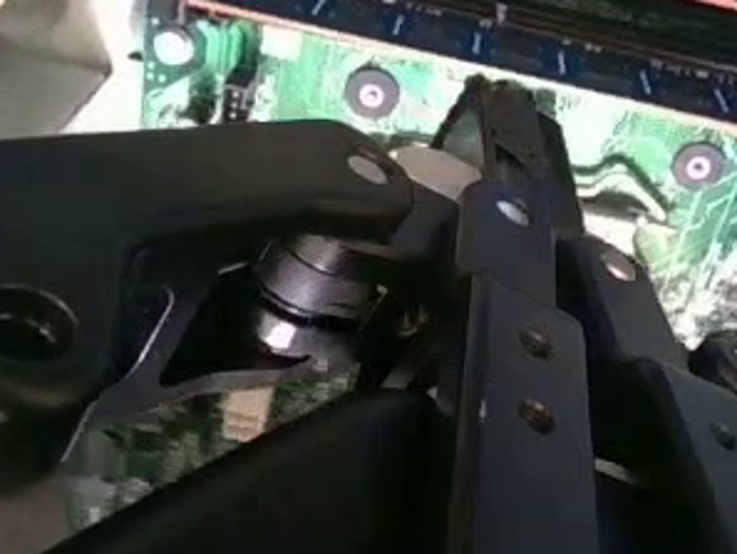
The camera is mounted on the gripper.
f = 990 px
**Estimate the distance that separates the spot at pixel (x=638, y=8) and the spot at pixel (x=115, y=550). Use cm.**
16.4

**More than 4 cm between the camera and the spot at pixel (x=115, y=550)? Return a boolean.**
True

**How far does the camera sit from the spot at pixel (x=554, y=530)? Use cm.**
7.1

**From the viewpoint of this shot, is the spot at pixel (x=425, y=135) under 10 cm away? Return a boolean.**
False

**Estimate the distance between the camera and the spot at pixel (x=638, y=8). Use cm.**
19.4

**How far does the camera sit from the spot at pixel (x=155, y=28)? Use cm.**
21.1

**Where along the depth axis is the spot at pixel (x=393, y=503), counting from the camera? Use cm.**
7.8

